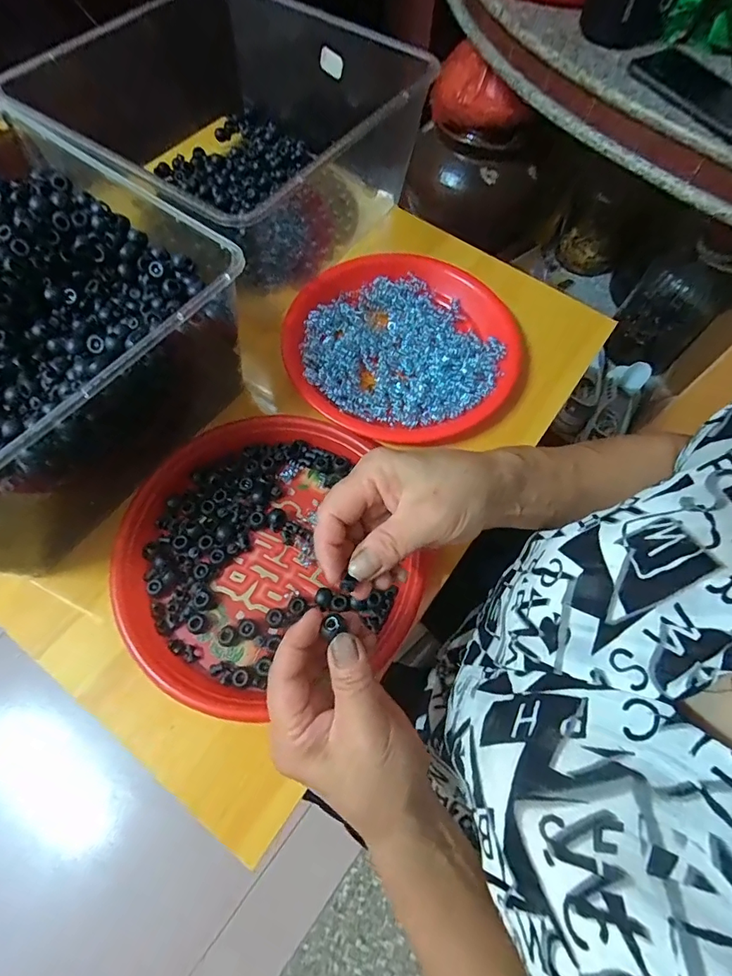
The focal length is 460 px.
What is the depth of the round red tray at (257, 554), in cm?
37.5
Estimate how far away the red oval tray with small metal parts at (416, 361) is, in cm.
45.9
